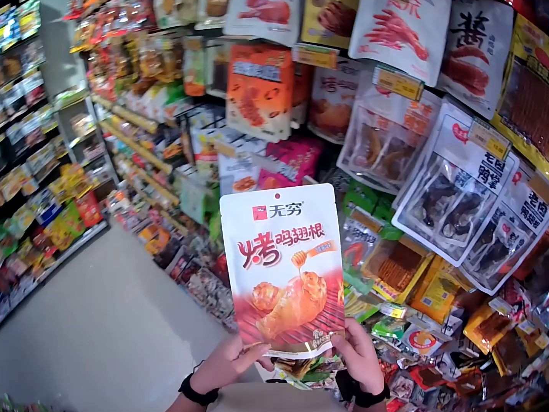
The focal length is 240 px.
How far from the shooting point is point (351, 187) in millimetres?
661

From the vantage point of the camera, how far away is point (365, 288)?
617 mm

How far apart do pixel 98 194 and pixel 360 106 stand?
2095 millimetres

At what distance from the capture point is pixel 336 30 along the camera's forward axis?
1.391 feet

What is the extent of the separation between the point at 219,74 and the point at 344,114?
0.405 m

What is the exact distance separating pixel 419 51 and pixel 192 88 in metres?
0.727

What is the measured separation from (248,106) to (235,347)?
0.545m

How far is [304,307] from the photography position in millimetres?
295

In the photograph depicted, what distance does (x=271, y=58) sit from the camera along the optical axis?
47.9 cm

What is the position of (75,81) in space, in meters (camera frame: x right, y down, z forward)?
(-1.385, -0.896, 1.041)

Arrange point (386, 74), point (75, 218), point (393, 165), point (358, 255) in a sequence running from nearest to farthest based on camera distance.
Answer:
point (386, 74), point (393, 165), point (358, 255), point (75, 218)

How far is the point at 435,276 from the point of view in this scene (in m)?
0.559

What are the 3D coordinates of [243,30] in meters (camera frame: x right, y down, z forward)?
(-0.056, -0.369, 0.394)

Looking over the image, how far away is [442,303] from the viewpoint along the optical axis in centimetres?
53.2

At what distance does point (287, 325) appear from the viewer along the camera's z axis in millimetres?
287

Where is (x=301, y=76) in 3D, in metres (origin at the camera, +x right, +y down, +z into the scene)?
(0.082, -0.359, 0.586)

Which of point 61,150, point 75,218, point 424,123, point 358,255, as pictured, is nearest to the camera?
point 424,123

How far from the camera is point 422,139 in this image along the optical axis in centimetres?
42.9

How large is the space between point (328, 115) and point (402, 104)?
24.6cm

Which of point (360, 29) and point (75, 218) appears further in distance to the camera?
point (75, 218)

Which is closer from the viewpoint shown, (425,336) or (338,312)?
(338,312)

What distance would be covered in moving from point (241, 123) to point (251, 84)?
0.411ft

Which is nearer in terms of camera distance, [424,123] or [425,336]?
[424,123]
